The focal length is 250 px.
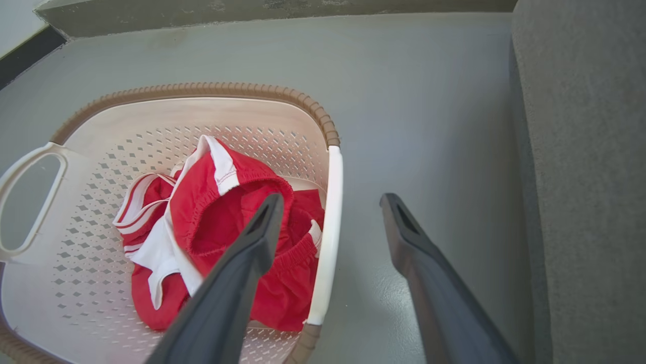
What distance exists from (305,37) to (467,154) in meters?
0.359

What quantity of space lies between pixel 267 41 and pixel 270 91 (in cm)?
33.6

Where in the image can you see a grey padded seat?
(580, 176)

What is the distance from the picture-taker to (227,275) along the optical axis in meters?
0.071

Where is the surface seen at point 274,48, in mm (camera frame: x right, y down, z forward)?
(-93, -257, 471)

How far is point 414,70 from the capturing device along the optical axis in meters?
0.402

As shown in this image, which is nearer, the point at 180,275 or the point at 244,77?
the point at 180,275

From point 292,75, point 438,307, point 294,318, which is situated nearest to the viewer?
point 438,307

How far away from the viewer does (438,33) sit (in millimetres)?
424

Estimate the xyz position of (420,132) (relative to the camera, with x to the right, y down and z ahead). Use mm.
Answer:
(143, -72, 359)

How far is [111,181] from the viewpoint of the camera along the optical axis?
0.284 meters

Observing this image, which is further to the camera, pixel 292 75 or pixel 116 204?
pixel 292 75

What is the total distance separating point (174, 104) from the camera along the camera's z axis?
0.808 ft

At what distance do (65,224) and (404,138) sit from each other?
0.413 meters

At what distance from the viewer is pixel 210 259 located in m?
0.235

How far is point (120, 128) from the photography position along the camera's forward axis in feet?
0.877

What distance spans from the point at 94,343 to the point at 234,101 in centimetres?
24.4

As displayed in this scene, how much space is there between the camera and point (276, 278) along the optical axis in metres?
0.221
